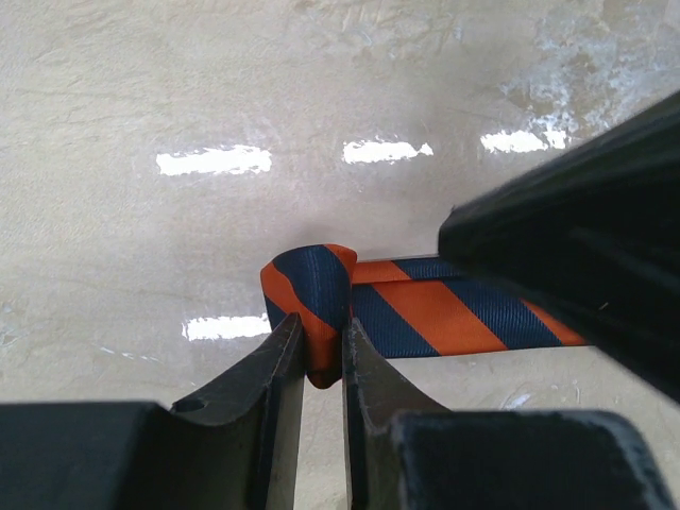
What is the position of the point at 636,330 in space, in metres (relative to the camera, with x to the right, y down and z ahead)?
(0.059, 0.015, 0.083)

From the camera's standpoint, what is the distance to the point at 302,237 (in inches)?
7.43

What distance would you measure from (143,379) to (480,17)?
22.5 cm

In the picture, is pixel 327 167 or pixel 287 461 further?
pixel 327 167

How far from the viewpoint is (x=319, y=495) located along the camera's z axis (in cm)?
20.5

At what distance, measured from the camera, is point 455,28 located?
0.179 meters

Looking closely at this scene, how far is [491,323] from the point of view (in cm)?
17.9

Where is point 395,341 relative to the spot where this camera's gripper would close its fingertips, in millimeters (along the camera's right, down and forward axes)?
(30, 12, 35)

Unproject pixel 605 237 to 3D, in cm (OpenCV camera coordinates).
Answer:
(4.9, -0.4, 7.8)

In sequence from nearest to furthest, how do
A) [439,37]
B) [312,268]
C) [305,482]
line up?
[312,268]
[439,37]
[305,482]

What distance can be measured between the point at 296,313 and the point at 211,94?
11.0 cm

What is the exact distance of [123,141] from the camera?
0.182 meters

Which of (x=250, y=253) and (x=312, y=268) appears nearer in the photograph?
(x=312, y=268)

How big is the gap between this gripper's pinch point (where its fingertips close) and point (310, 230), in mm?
55

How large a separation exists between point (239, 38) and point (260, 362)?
0.480 feet

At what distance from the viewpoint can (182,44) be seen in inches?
7.00

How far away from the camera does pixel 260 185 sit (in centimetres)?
18.6

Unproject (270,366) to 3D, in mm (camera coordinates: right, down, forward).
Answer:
(-18, 25, 97)

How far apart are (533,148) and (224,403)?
17.2 cm

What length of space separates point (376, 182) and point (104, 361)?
0.501 ft

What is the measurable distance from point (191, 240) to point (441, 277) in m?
0.114

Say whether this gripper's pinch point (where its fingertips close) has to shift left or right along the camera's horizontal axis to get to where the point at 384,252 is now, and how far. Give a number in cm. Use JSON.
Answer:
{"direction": "right", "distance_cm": 2.5}

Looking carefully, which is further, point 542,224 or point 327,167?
point 327,167

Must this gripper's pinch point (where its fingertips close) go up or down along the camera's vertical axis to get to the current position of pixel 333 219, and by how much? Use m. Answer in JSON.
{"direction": "up", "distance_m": 0.042}

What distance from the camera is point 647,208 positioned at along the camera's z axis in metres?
0.070

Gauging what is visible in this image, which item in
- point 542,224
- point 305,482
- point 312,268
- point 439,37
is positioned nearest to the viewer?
point 542,224

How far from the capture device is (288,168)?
0.185 metres
